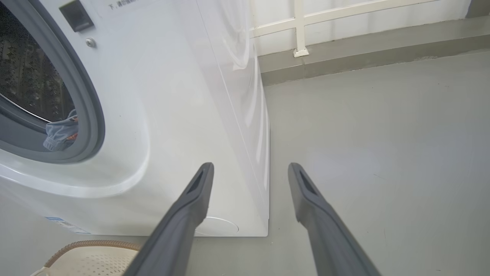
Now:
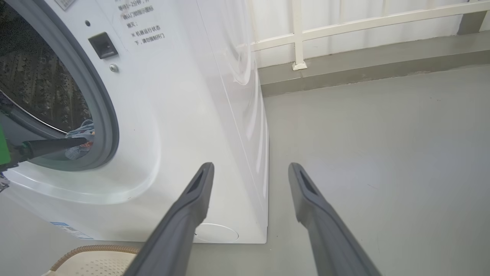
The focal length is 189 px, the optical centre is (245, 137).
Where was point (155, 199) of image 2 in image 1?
[149, 192]
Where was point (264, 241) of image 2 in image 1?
[265, 234]
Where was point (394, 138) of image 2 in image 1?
[400, 125]
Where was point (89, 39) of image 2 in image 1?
[60, 8]
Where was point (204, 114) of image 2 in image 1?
[195, 94]
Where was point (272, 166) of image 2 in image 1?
[273, 157]
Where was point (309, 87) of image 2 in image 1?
[311, 74]
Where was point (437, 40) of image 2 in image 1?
[445, 24]
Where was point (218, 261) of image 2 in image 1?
[218, 255]
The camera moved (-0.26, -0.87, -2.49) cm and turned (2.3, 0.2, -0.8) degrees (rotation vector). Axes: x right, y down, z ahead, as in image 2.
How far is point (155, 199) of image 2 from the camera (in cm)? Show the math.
Match in image 1: (149, 192)
Lens distortion: small
With the camera's turn undone = (149, 192) rotated by (-2.3, -0.2, 0.8) degrees = (146, 199)
Parallax in x = 146 − 155 = -9 px, too small to triangulate
Depth ≈ 31.1 cm
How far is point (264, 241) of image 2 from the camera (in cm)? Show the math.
Match in image 1: (265, 234)
Lens distortion: small
With the camera's turn undone = (265, 234) rotated by (-2.3, -0.2, 0.8) degrees = (263, 244)
Parallax in y = 244 − 241 = 3 px, too small to triangulate
Depth ≈ 39.0 cm
